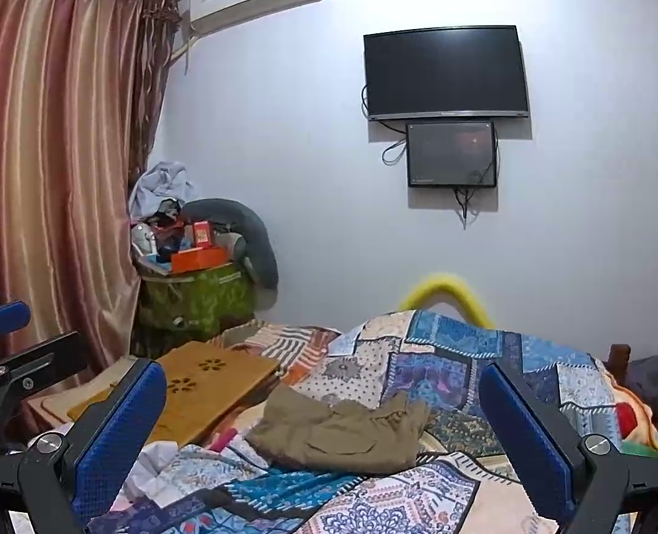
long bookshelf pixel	Not in this picture.
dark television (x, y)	(444, 71)
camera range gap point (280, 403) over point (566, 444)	0.6 m.
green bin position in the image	(195, 298)
